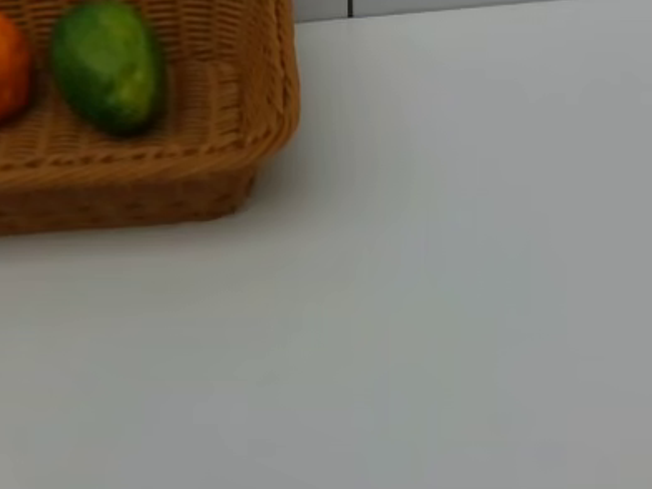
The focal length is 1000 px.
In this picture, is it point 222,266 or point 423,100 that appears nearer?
point 222,266

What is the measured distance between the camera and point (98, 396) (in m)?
0.450

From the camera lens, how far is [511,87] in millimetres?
614

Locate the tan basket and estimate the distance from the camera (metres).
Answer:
(15, 202), 0.493 metres

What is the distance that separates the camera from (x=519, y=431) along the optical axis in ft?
1.418

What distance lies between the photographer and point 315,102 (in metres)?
0.612

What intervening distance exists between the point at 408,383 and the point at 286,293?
8.1cm

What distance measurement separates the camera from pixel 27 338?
47.8 cm

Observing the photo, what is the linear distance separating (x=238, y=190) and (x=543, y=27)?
0.851ft

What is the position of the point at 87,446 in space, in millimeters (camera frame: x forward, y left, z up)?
(430, 104, -89)

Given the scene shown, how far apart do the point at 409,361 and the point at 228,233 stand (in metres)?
0.127

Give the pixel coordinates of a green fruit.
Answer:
(108, 62)

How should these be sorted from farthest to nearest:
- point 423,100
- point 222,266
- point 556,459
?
point 423,100 → point 222,266 → point 556,459

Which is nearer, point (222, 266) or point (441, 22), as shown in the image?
point (222, 266)

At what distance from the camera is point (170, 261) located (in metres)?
0.515

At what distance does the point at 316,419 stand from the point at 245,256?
112mm

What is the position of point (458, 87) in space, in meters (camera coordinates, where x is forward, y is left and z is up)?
(0.618, -0.079, 0.094)

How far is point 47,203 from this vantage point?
1.635ft

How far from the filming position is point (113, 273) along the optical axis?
50.9cm
